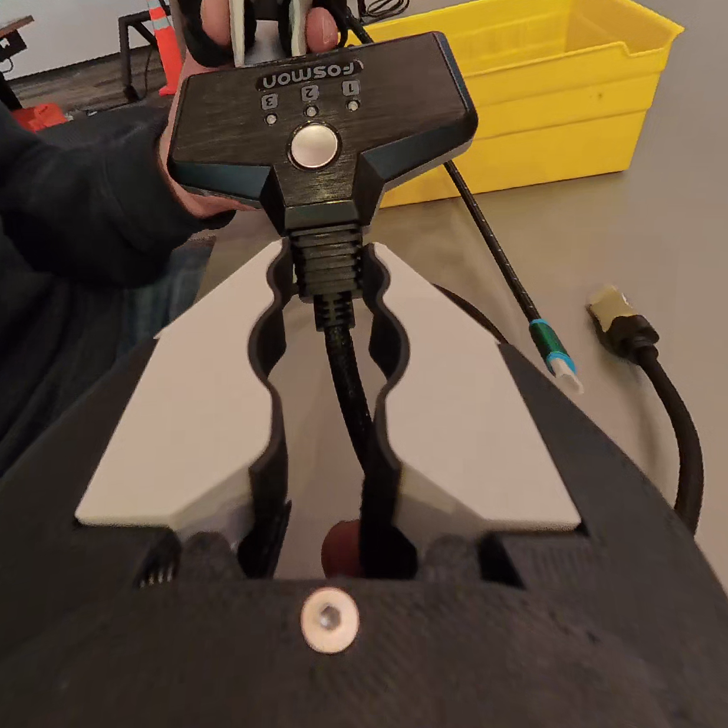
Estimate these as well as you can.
1. From pixel (x=229, y=190), how far is pixel (x=310, y=30)? I need it in cm.
12.9
2. From pixel (x=358, y=255), how far is pixel (x=678, y=378)? I need it in cm.
20.1
3. From pixel (x=44, y=168), how far is pixel (x=437, y=386)? I need it in cm.
39.3
4. Along the viewing direction, how far away is pixel (x=678, y=378)? I need it in cm.
25.5
5. Of the two, pixel (x=229, y=190) and pixel (x=424, y=219), which one is farther back?
pixel (x=424, y=219)
6. How far does the camera sit from pixel (x=358, y=255)? I need it in cm.
13.7
